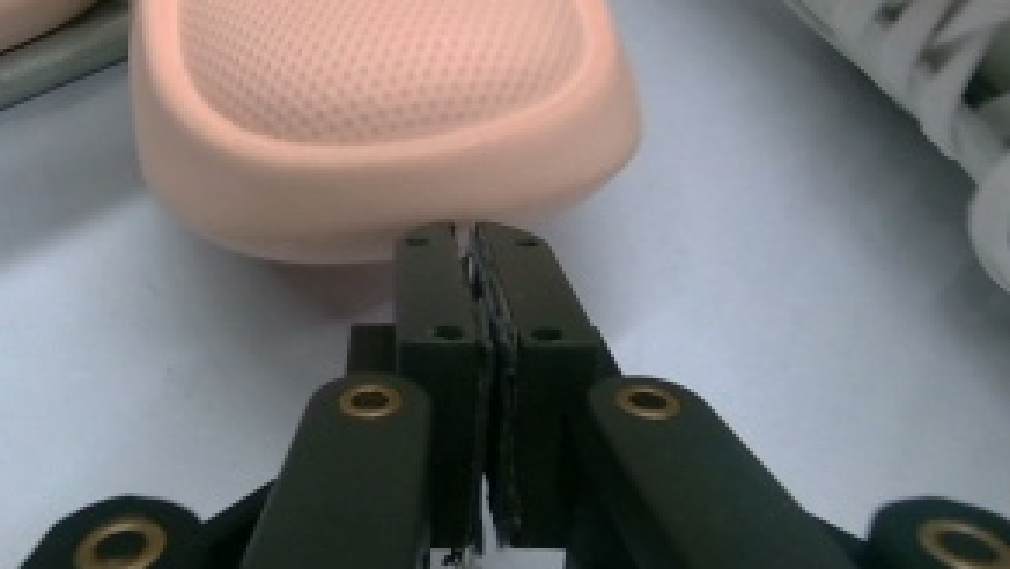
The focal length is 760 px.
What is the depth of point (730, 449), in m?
0.068
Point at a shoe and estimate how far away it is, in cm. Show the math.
Location: (383, 88)
Edges: (133, 72), (626, 72)
Size in pixels = 626 - 133 = 493 px
True size ≈ 7.7 cm
Distance = focal length × true size / size in pixels = 760 × 7.7 / 493 = 11.9 cm
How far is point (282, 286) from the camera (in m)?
0.151
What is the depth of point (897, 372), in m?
0.146
